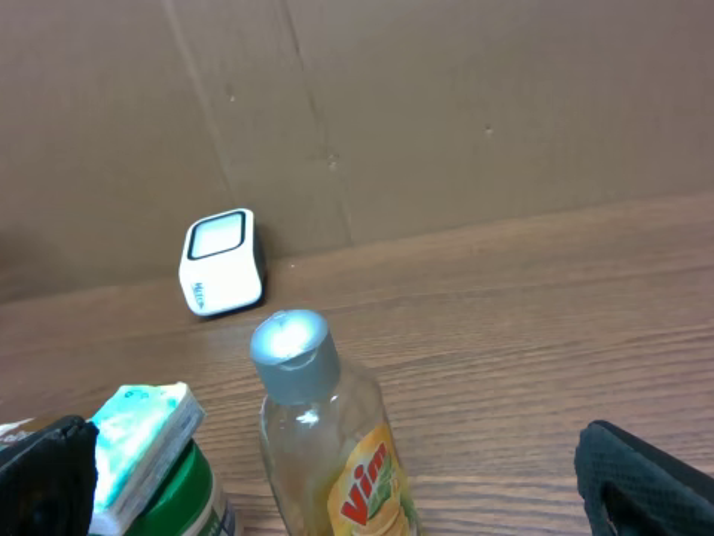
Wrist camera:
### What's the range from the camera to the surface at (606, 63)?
around 50.3 cm

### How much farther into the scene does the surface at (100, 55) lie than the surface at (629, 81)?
around 8.7 cm

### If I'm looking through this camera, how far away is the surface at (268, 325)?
around 18.2 cm

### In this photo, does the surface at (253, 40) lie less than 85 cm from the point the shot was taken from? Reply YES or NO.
YES

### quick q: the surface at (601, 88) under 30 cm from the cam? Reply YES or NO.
NO

